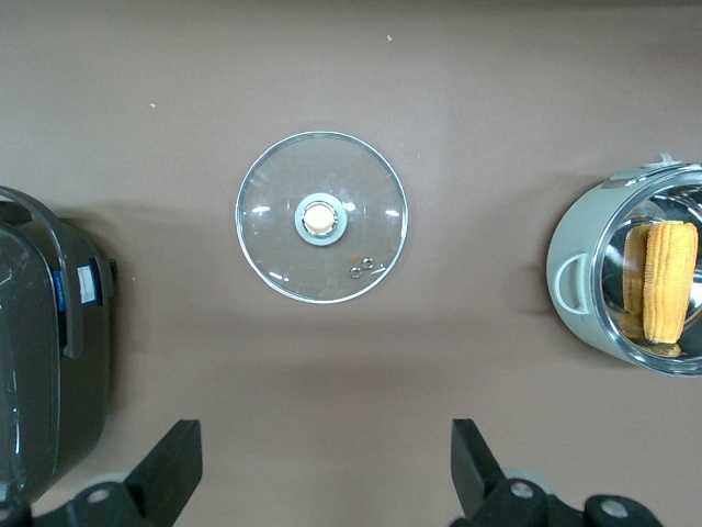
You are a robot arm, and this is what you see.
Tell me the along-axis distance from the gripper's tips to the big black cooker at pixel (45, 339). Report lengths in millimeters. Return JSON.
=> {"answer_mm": 289}
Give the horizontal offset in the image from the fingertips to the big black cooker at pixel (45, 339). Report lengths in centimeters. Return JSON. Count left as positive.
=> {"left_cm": 32.5}
